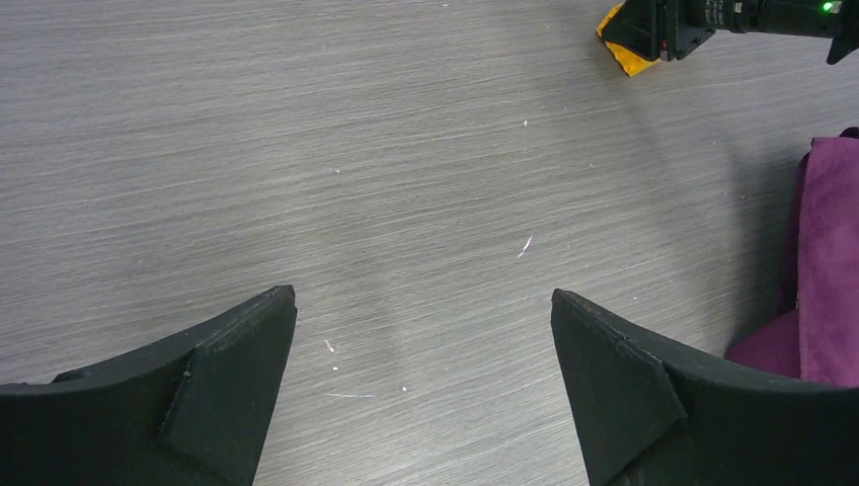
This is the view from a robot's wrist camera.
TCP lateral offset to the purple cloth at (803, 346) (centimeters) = 30.3 right
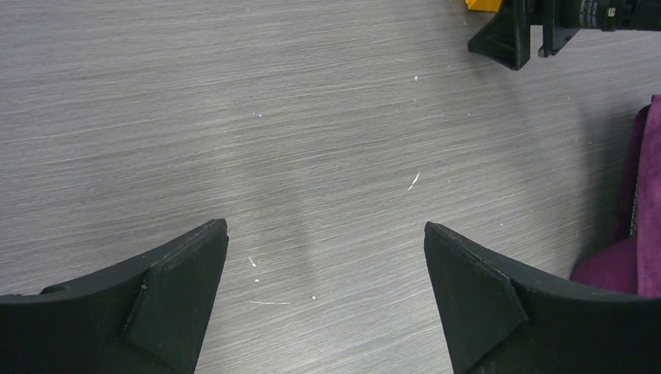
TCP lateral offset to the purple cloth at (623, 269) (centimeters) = 30.2 right
